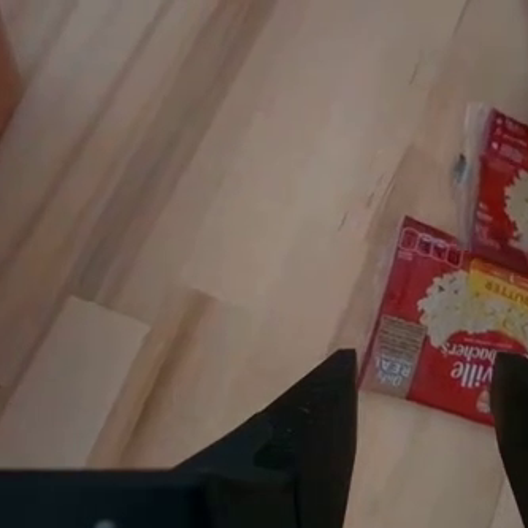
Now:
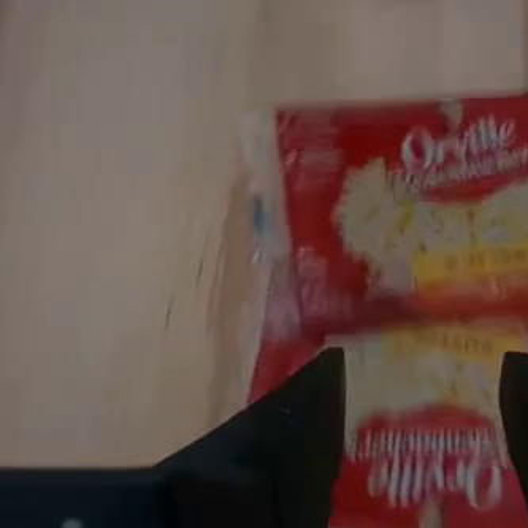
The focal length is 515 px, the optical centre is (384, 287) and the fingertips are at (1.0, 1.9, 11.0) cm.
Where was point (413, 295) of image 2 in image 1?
out of view
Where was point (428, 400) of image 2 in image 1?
[489, 328]
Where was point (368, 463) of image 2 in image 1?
[453, 357]
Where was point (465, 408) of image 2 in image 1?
[510, 337]
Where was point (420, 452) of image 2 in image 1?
[482, 359]
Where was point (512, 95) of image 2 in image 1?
out of view
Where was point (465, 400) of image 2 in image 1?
[510, 332]
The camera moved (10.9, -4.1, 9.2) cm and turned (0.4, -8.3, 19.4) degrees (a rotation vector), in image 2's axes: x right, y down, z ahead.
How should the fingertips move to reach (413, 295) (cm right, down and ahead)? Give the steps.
Match in image 1: out of view, so can't triangulate
Depth by eye ~ 21.9 cm
Right of the camera = (x - centre x) * depth / focal length = (413 - 384) * 21.9 / 515 = 1.2 cm
Down from the camera = (y - centre y) * depth / focal length = (295 - 287) * 21.9 / 515 = 0.3 cm
Offset = (right, down, depth) - fingertips = (1.2, 0.3, 21.9) - (1.0, 1.9, 11.0) = (0.2, -1.6, 10.9) cm
If I closed now, would that point be between the fingertips? no
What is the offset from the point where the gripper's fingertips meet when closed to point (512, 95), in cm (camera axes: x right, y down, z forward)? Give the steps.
Match in image 1: out of view, so can't triangulate
Depth by eye ~ 24.4 cm
Right of the camera = (x - centre x) * depth / focal length = (512 - 384) * 24.4 / 515 = 6.1 cm
Down from the camera = (y - centre y) * depth / focal length = (95 - 287) * 24.4 / 515 = -9.1 cm
Offset = (right, down, depth) - fingertips = (6.1, -9.1, 24.4) - (1.0, 1.9, 11.0) = (5.1, -11.0, 13.4) cm
If I closed now, would that point be between the fingertips? no
